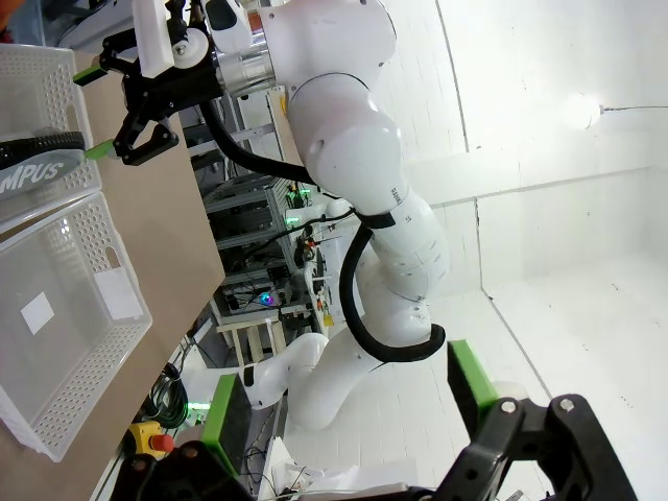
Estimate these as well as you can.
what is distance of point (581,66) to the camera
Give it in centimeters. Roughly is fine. About 333 cm.
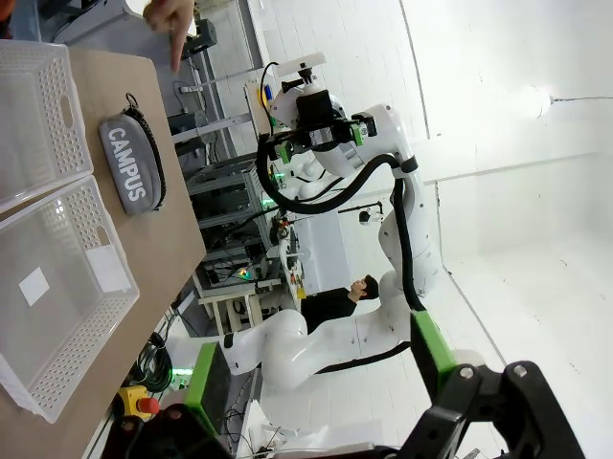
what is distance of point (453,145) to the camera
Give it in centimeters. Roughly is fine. About 398 cm.
